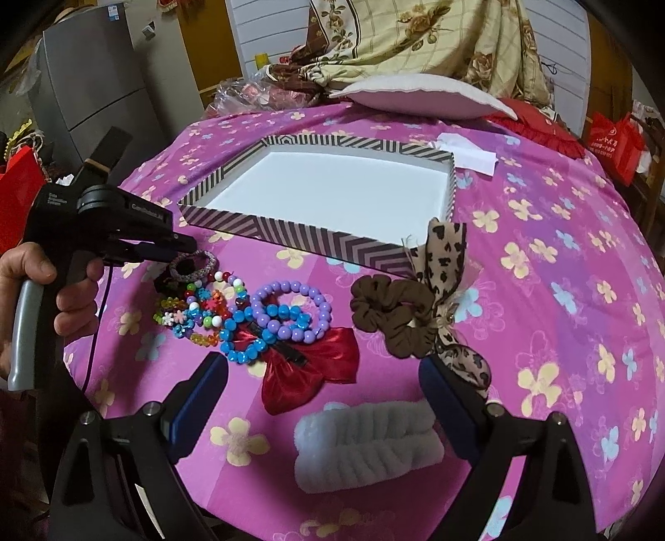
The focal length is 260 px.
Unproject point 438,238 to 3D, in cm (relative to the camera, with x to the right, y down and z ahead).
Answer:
(7.4, -2.9, 14.5)

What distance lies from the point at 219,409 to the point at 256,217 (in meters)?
0.180

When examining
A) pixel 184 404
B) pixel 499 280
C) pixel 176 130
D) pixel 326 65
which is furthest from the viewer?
pixel 176 130

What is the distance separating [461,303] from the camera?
7.70 inches

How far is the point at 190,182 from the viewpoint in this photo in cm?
41.6

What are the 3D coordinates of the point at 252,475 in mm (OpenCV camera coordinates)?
(-47, 132, 135)

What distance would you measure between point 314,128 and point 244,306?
48.8 cm

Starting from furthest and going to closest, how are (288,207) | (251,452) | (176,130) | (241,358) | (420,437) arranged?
(176,130)
(288,207)
(241,358)
(251,452)
(420,437)

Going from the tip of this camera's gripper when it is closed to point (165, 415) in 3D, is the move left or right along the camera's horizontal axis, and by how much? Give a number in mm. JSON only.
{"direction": "left", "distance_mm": 53}

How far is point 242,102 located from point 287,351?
0.989 meters

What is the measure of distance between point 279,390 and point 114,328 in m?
0.233

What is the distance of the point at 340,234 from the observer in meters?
0.213

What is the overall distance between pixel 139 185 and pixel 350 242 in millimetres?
632

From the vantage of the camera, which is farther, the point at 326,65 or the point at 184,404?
the point at 326,65

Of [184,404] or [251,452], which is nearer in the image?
[184,404]

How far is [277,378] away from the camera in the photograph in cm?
16.8

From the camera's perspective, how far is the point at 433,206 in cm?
27.8

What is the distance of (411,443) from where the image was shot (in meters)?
0.110

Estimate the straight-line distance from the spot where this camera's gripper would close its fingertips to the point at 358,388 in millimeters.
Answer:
59

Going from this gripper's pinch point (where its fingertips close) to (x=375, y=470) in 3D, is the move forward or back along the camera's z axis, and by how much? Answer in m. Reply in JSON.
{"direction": "back", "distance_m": 0.027}

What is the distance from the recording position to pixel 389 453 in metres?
0.107

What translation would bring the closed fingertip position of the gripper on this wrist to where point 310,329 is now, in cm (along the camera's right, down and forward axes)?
(-0.9, -0.1, 6.7)

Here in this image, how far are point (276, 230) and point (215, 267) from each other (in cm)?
8.2

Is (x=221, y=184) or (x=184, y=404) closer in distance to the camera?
(x=184, y=404)

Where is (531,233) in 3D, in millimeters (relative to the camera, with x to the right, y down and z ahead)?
(267, -65, 235)

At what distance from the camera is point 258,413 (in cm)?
16.4

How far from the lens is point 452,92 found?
0.374 metres
